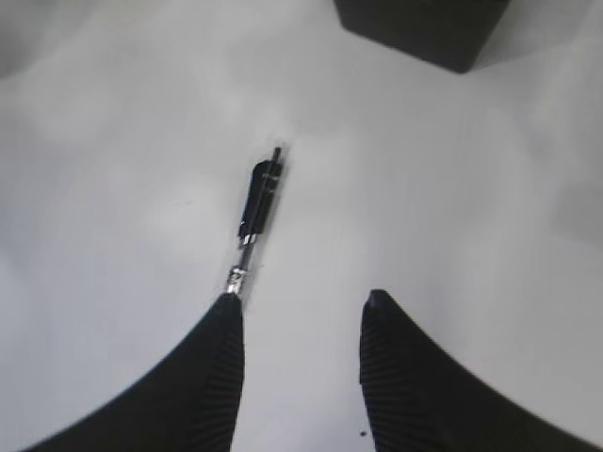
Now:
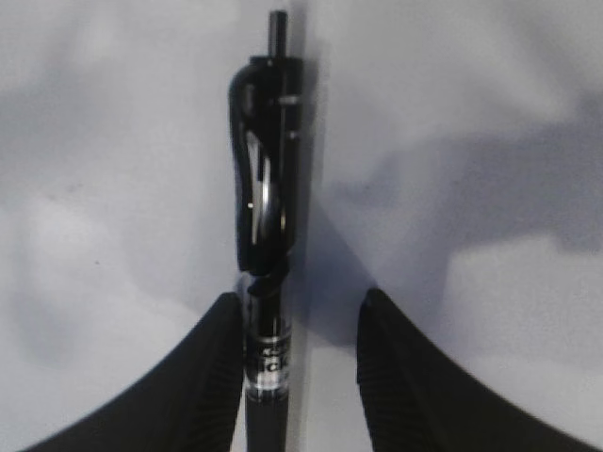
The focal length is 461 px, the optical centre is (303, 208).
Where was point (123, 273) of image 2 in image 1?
[190, 240]
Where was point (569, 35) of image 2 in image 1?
[381, 176]
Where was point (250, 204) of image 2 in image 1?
[251, 214]
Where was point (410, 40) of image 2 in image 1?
[325, 166]
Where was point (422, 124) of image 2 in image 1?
[325, 199]
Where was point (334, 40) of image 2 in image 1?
[297, 161]
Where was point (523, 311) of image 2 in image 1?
[357, 288]
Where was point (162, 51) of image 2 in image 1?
[233, 152]
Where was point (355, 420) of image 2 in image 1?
[276, 334]
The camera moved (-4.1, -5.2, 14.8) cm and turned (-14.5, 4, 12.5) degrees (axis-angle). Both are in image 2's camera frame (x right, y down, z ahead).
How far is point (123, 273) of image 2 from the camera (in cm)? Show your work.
In image 1: (190, 240)
Lens distortion: small
With the camera's turn undone = (190, 240) rotated by (14.5, -4, -12.5) degrees = (151, 151)
Disparity in y = 151 - 273 = -122 px
Pixels from centre = 151 - 208 = -57 px
Depth = (focal length × move down - pixels from centre × move ahead) / disparity = (461 × (-5.2) - (-57) × 14.8) / (-122) = (-2397.2 - (-843.6)) / (-122) = -1553.6 / (-122) = 12.7 cm
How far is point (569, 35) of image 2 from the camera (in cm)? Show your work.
In image 1: (381, 176)
Lens distortion: small
With the camera's turn undone = (381, 176) rotated by (14.5, -4, -12.5) degrees = (329, 42)
Disparity in x = 329 - 569 = -240 px
Pixels from centre = 329 - 303 = 26 px
Depth = (focal length × move right - pixels from centre × move ahead) / disparity = (461 × (-4.1) - 26 × 14.8) / (-240) = (-1890.1 - 384.8) / (-240) = -2274.9 / (-240) = 9.5 cm
